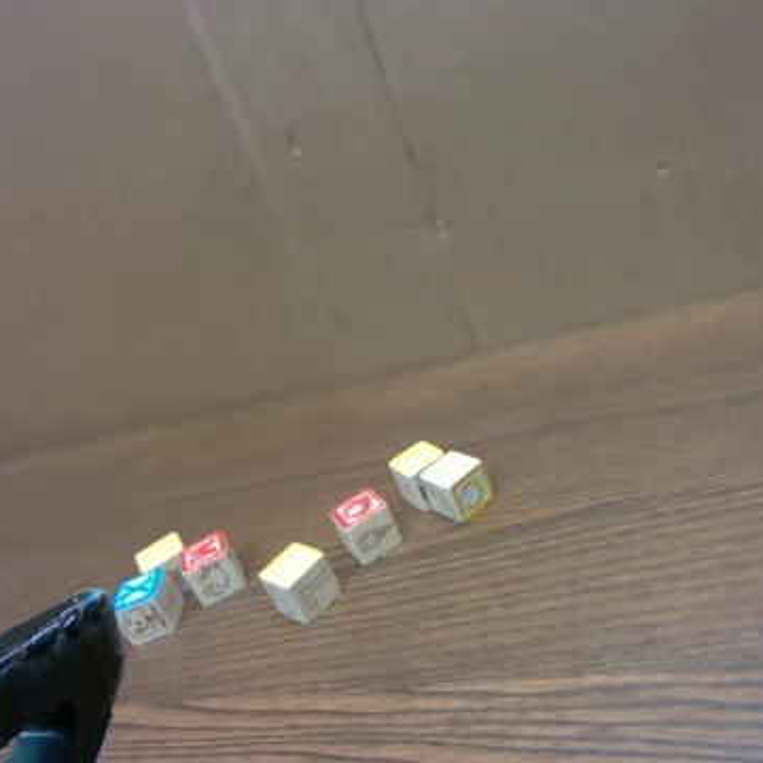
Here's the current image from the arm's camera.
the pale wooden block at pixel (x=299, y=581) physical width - 41 mm.
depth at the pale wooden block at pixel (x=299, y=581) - 388 mm.
